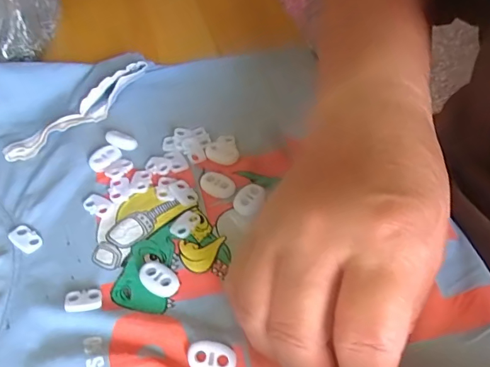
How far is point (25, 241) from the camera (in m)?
0.233
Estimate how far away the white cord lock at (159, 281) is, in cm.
21.7
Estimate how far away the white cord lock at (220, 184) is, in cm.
25.1
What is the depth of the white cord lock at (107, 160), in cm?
26.6
